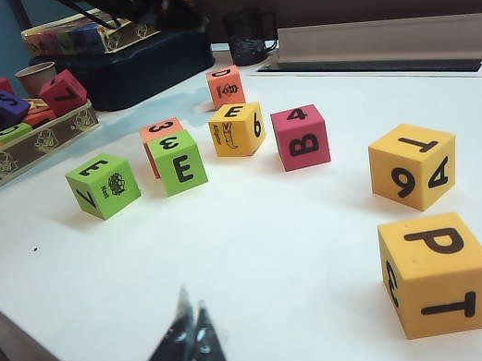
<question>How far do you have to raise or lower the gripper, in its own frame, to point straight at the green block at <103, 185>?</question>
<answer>down: 7.2 inches</answer>
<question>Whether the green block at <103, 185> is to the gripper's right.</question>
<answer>no</answer>
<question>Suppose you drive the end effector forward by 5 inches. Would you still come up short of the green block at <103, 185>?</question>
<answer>yes</answer>
